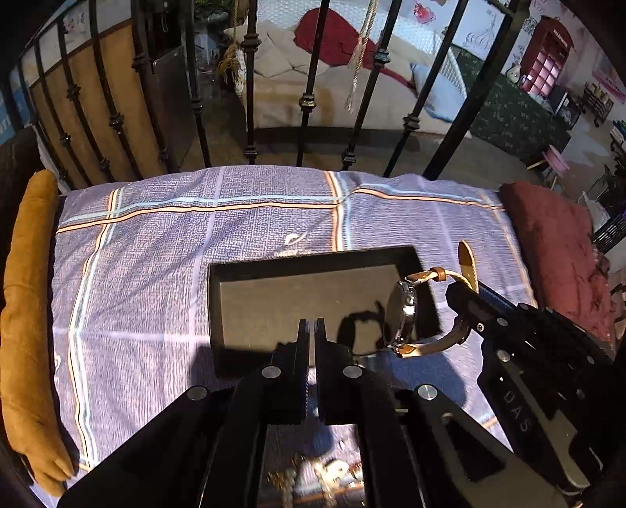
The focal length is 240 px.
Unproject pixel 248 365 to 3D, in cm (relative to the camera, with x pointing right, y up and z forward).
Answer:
(-5.6, -8.9, 19.1)

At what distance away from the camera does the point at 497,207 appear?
0.34 metres

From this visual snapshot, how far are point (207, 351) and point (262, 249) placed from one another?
0.12 m

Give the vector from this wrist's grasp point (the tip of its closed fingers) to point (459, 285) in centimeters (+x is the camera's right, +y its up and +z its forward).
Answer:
(9.4, 2.0, 0.2)

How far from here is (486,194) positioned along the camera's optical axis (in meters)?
0.36

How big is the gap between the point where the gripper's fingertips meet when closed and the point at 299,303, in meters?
0.10

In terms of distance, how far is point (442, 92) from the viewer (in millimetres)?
815

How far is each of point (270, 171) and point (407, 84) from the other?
1.15 metres

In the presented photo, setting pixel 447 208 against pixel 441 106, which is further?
pixel 441 106

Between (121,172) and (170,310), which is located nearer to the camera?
(170,310)

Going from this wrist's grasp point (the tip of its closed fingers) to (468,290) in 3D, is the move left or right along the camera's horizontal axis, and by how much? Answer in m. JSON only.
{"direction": "right", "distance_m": 0.096}

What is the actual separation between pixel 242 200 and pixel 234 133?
1071mm

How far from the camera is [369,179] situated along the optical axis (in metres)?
0.31

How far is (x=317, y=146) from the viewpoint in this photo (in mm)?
1103

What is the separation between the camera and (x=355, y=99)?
30.90 inches

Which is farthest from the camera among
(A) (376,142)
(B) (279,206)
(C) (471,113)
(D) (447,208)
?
(A) (376,142)

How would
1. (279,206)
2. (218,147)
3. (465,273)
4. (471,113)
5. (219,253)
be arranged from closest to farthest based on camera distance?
(465,273) < (219,253) < (279,206) < (471,113) < (218,147)

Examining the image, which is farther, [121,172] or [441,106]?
[441,106]

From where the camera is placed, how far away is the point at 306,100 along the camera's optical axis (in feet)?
1.26

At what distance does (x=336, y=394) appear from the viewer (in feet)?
0.24

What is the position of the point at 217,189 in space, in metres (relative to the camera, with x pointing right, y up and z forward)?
(-0.120, 0.094, 0.277)

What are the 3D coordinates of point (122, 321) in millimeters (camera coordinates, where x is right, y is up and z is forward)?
(-193, -59, 182)

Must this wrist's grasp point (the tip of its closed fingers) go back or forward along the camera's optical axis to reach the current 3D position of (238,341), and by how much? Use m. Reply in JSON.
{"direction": "forward", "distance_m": 0.070}

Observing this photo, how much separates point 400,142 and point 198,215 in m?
0.46

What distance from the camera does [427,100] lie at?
828 millimetres

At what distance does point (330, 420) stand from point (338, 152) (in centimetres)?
121.2

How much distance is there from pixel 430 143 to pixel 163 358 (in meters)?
1.73
